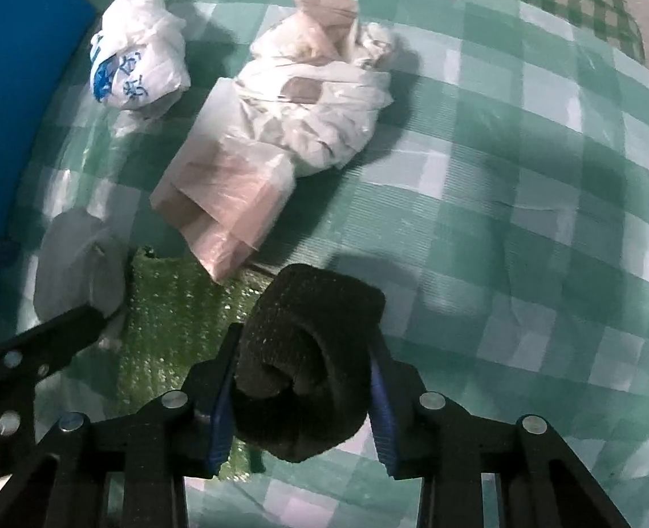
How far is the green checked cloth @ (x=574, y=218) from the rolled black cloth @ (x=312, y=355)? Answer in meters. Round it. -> Approx. 0.14 m
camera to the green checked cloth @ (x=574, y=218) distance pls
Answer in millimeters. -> Approx. 134 mm
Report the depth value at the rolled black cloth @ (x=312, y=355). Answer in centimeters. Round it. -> Approx. 9 cm
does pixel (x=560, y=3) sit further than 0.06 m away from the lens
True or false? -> True
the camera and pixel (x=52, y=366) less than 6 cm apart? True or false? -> False
